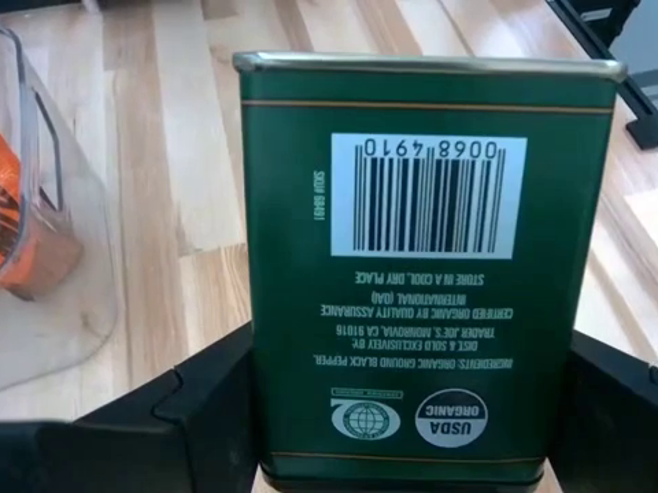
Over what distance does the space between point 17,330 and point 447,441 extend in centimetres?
28.3

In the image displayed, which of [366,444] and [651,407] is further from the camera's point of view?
[366,444]

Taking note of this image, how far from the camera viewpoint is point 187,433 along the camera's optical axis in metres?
0.060

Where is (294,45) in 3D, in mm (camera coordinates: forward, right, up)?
(390, -30, 175)

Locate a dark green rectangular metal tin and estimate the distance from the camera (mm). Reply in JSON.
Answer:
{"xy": [422, 260], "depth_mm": 69}

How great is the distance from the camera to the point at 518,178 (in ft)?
0.208

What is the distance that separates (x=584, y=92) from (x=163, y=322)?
10.23 inches

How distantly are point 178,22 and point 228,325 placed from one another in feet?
0.968

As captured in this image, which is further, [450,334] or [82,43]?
[82,43]

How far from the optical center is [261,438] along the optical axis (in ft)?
0.274

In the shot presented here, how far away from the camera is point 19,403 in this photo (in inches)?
9.94

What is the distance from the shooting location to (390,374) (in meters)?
0.075

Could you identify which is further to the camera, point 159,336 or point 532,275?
point 159,336

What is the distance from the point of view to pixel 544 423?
7.7 cm

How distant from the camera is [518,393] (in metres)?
0.075

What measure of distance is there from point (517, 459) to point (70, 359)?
0.259 meters

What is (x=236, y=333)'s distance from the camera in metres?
0.092

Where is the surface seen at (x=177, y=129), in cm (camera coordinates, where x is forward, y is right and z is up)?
(34.7, -11.5, 8.9)
